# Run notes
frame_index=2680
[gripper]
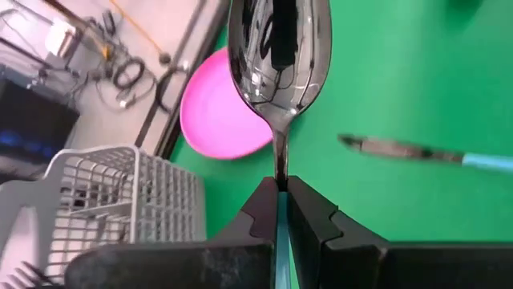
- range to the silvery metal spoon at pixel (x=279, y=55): 9.5 cm.
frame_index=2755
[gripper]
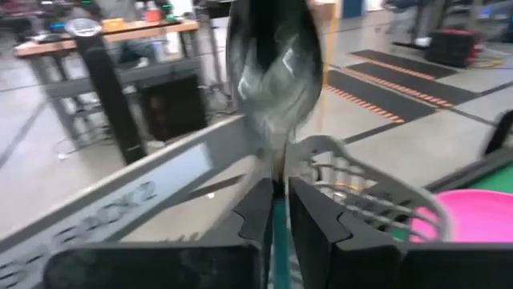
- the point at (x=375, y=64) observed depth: 326.2 cm.
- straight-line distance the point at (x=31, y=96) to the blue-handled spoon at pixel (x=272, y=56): 439.9 cm.
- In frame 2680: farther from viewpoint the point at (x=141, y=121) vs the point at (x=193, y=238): The point at (x=141, y=121).
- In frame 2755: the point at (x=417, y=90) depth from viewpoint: 253.1 cm.
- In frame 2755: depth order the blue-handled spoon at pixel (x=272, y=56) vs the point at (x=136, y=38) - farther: The point at (x=136, y=38).
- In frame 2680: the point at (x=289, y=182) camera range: 9.8 cm.
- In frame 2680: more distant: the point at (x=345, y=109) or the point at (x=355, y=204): The point at (x=345, y=109).
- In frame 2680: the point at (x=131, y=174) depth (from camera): 33.8 cm.
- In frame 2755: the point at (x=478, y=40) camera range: 277.1 cm.
